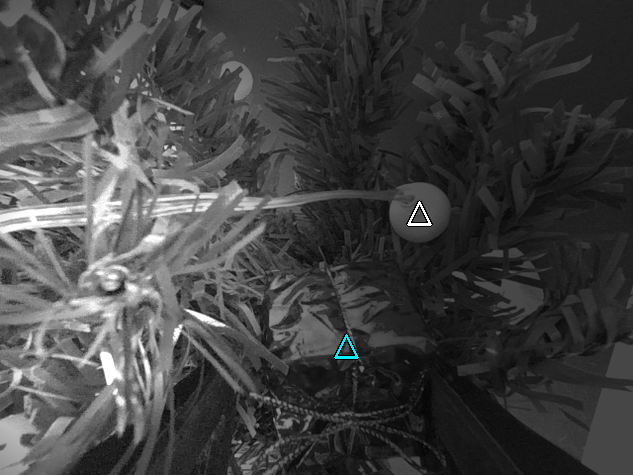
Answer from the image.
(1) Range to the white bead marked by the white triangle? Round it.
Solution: 4 inches
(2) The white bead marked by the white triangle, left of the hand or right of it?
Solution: right
